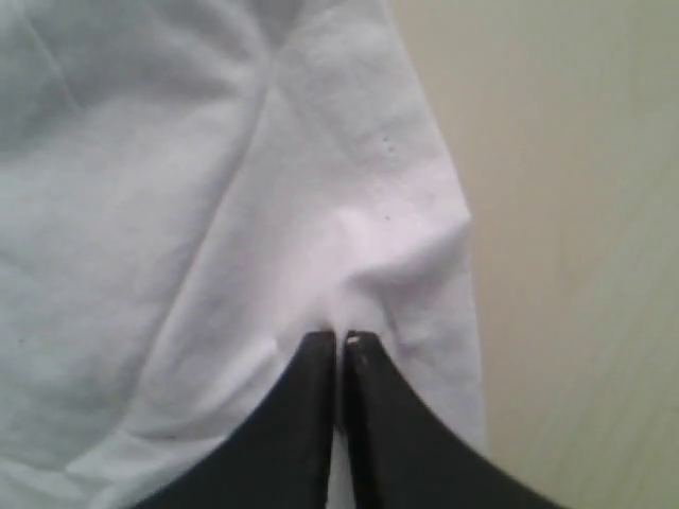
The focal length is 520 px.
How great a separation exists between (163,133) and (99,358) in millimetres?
58

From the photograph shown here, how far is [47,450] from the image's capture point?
13.6 centimetres

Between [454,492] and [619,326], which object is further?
[619,326]

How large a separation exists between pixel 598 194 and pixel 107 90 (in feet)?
0.403

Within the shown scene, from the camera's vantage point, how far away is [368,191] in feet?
0.420

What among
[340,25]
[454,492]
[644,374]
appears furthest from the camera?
[644,374]

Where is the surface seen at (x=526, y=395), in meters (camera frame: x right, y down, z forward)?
(0.052, 0.045, 0.144)

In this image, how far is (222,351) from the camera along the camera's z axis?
0.432 feet

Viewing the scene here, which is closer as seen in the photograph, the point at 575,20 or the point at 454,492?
the point at 454,492

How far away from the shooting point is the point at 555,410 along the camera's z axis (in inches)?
5.70

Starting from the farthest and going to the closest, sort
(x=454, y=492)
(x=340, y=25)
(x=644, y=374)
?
(x=644, y=374) → (x=340, y=25) → (x=454, y=492)

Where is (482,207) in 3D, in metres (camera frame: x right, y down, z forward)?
(0.037, -0.006, 0.133)

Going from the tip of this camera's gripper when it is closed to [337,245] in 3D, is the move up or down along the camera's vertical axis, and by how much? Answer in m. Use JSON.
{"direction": "up", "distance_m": 0.028}

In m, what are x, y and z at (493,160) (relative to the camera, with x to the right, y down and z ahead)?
(0.039, -0.018, 0.131)

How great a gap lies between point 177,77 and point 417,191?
63mm

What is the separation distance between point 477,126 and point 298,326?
66 millimetres

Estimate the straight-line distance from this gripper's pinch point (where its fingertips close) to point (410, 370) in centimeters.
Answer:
2.2

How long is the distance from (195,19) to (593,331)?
4.98 inches

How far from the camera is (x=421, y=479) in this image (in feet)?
0.210

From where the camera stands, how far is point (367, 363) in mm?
100

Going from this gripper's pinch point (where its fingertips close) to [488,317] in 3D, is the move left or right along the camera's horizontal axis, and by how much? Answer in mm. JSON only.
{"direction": "right", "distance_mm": 39}

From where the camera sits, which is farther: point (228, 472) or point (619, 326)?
point (619, 326)

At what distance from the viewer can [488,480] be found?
0.211 ft

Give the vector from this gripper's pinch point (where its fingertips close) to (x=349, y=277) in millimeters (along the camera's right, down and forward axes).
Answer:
(1, -21, 6)

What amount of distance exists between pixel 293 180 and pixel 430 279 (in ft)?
0.136

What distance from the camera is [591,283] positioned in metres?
0.137

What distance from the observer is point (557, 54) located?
12.6 centimetres
